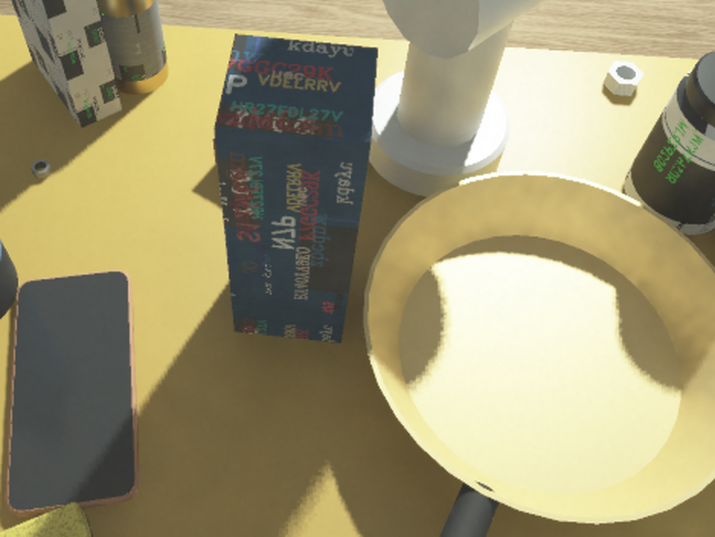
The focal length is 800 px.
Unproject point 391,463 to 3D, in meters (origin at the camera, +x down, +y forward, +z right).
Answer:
(0.119, 0.495, 0.020)

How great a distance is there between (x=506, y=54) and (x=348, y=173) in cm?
36.7

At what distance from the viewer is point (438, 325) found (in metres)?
0.54

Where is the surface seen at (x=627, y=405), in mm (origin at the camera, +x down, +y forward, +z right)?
(87, 524, 172)

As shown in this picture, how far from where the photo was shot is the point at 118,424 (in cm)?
48.3

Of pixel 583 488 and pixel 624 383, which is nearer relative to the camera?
pixel 583 488

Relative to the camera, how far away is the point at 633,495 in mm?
474

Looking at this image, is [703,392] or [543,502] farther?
[703,392]

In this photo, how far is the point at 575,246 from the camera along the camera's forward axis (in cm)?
58.5

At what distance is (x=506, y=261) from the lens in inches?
22.59

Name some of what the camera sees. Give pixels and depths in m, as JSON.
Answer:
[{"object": "phone", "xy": [72, 394], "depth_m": 0.491}, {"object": "bottle", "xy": [127, 8], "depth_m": 0.560}]

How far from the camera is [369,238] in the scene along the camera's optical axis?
1.900ft

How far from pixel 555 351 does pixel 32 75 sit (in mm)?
460

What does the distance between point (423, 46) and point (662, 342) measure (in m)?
0.26

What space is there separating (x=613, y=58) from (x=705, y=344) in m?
0.28

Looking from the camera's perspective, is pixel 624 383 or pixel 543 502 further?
pixel 624 383

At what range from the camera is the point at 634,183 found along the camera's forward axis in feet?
1.96

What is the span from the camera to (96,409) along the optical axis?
487 mm
